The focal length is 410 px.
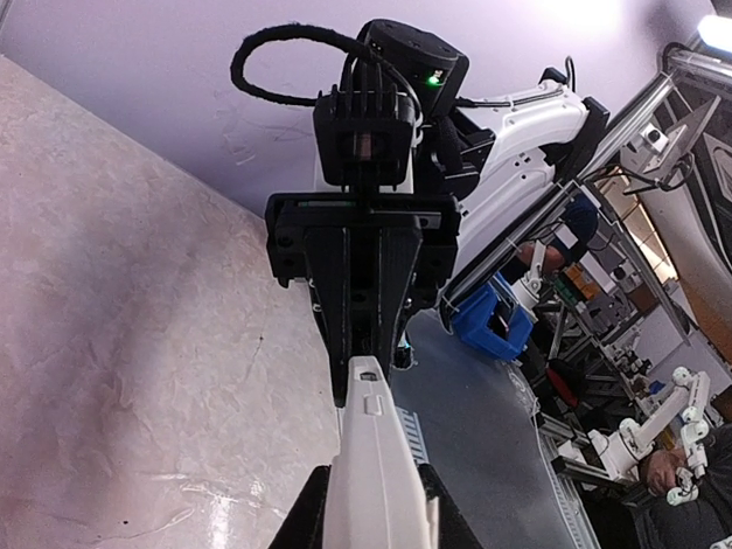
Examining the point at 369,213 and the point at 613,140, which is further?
the point at 613,140

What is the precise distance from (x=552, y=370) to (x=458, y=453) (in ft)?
9.093

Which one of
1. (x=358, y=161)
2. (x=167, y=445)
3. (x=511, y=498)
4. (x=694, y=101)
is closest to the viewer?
(x=358, y=161)

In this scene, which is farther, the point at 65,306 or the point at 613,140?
the point at 613,140

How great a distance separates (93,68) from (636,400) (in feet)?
11.890

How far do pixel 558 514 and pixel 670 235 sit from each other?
16.568 feet

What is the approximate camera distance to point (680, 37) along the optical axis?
55.8 cm

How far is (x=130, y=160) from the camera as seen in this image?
0.467 metres

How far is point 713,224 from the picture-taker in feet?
11.724

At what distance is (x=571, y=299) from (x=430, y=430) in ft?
12.617

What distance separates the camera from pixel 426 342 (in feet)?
2.250

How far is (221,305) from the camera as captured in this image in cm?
41.1

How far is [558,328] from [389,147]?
407.2 cm

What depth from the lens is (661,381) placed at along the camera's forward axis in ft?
9.625

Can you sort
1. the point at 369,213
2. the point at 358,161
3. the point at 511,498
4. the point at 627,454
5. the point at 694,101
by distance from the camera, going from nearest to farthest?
the point at 358,161 → the point at 369,213 → the point at 511,498 → the point at 694,101 → the point at 627,454

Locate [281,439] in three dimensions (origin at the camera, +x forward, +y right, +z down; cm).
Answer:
(33.9, -7.4, 14.5)

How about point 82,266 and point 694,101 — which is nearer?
point 82,266

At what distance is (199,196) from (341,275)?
424 mm

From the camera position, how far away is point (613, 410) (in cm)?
299.3

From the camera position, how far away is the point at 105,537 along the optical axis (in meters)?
0.176

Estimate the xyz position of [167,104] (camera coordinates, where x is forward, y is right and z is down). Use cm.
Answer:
(55.6, -31.0, -26.5)

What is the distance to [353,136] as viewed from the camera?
0.464ft

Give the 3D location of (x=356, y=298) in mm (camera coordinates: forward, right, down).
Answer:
(186, -4, 11)
